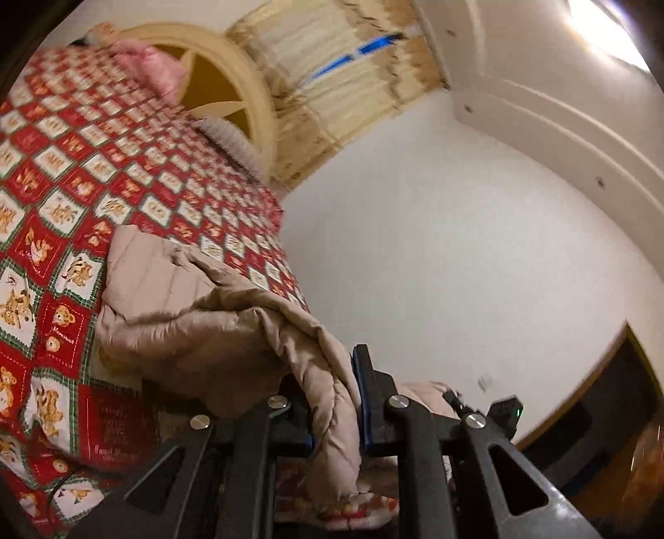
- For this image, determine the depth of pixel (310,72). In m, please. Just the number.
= 1.39
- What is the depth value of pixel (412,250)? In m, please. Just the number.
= 1.79
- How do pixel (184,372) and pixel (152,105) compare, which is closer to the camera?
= pixel (184,372)
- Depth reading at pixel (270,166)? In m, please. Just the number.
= 1.85
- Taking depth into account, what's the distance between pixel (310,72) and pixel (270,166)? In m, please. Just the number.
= 0.84
